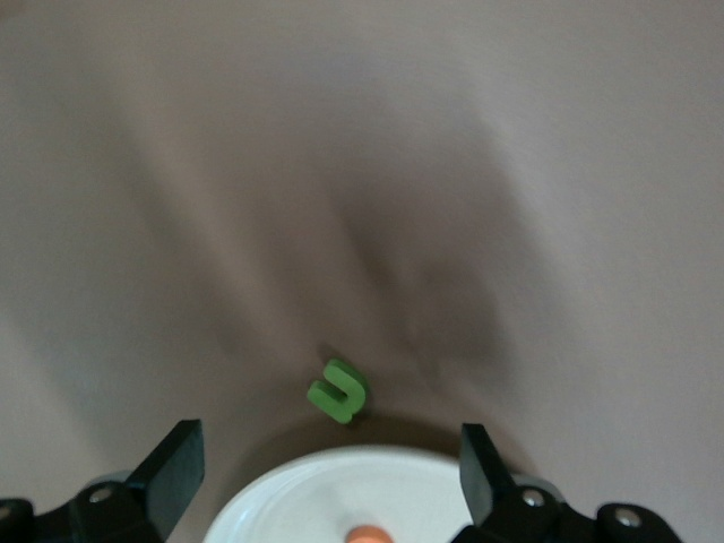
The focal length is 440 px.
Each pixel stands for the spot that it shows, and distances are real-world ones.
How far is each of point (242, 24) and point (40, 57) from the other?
0.10 metres

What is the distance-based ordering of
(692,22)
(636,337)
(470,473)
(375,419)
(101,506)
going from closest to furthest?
1. (101,506)
2. (470,473)
3. (692,22)
4. (636,337)
5. (375,419)

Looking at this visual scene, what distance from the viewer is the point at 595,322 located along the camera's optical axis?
7.34 inches

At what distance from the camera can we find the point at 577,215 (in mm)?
178

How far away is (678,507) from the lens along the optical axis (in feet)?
0.65

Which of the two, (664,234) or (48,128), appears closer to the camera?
(664,234)

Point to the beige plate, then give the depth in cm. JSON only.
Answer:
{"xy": [283, 498], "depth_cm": 21.8}

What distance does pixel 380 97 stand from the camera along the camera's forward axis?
0.18m

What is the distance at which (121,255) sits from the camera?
21.3 centimetres

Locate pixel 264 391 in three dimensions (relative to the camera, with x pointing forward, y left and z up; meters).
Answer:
(0.217, 0.050, -0.059)

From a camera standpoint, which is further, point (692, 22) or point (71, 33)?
point (71, 33)

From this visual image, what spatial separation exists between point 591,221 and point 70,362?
264mm

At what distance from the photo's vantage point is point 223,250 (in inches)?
8.06

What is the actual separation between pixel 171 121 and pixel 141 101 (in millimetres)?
16

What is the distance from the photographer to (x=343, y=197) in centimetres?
19.1

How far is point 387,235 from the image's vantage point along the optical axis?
0.19 meters

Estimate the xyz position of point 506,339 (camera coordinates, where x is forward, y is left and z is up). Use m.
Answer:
(0.194, -0.063, -0.030)

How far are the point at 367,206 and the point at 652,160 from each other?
11.4 cm
